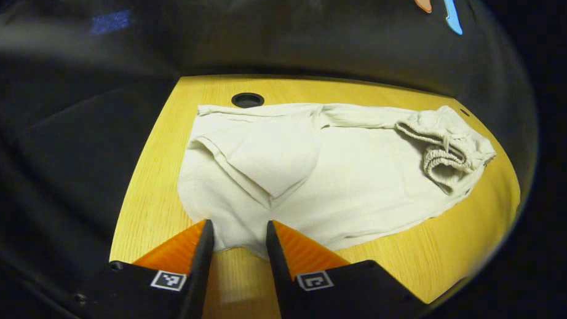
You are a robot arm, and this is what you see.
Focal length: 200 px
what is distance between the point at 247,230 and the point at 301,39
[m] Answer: 0.371 m
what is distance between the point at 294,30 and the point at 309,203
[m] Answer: 0.335 m
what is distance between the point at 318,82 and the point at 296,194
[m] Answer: 0.323 m
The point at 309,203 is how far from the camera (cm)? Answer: 18.3 cm
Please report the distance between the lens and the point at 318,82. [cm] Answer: 40.5 cm
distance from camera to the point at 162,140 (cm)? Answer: 21.9 cm
